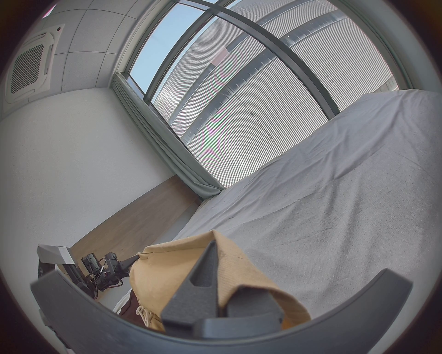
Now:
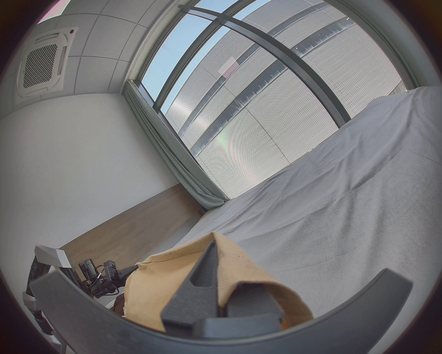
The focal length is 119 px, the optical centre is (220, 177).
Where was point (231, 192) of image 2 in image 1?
[226, 181]
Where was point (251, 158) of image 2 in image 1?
[245, 148]
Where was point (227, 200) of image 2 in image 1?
[223, 188]
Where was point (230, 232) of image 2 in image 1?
[229, 218]
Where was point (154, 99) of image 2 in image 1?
[144, 91]
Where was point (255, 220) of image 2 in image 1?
[253, 206]
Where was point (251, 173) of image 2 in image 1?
[245, 162]
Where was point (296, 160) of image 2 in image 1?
[288, 150]
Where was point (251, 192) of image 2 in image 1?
[246, 181]
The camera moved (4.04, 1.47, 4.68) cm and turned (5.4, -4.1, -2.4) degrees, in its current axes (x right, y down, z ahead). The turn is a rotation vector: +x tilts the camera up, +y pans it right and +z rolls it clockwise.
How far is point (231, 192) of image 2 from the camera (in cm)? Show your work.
In image 1: (226, 181)
Lens distortion: small
Without the rotation = (226, 181) rotated by (-5.4, 4.1, 2.4) degrees = (234, 193)
Parallax in x = 234 − 231 = 3 px, too small to triangulate
Estimated depth ≈ 126.3 cm
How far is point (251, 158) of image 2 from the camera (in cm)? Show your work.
In image 1: (245, 148)
Lens distortion: small
Without the rotation = (245, 148) rotated by (-5.4, 4.1, 2.4) degrees = (254, 160)
Parallax in x = 254 − 251 = 3 px, too small to triangulate
Estimated depth ≈ 108.1 cm
